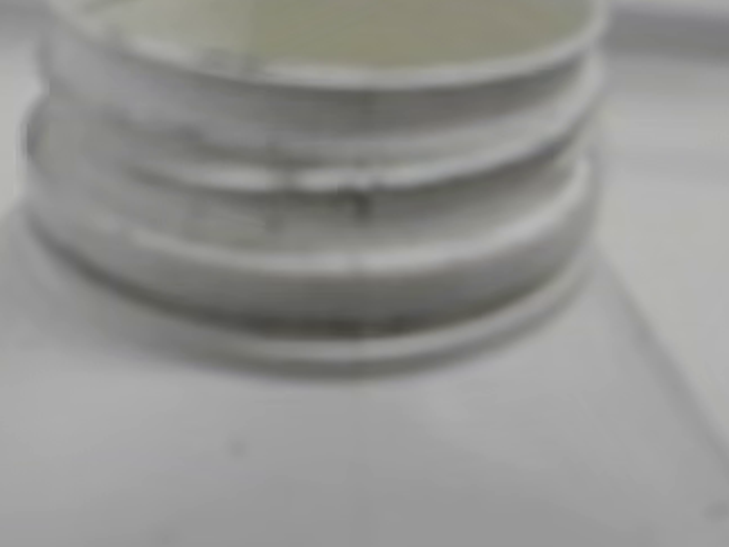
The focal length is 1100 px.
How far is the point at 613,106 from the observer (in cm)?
35.6

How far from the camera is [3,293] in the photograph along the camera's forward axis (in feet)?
0.792

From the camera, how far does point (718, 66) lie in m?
0.390

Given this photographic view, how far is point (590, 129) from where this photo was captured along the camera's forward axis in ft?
1.091

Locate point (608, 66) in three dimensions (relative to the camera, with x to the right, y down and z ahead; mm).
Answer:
(81, -69, 382)

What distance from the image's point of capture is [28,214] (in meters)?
0.267

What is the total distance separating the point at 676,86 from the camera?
373mm

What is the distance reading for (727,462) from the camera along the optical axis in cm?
21.7

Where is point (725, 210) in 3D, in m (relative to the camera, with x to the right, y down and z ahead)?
(0.096, -0.017, 0.307)

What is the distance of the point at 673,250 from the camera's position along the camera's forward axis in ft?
0.941

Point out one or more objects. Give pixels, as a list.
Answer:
- bottle (325, 458)
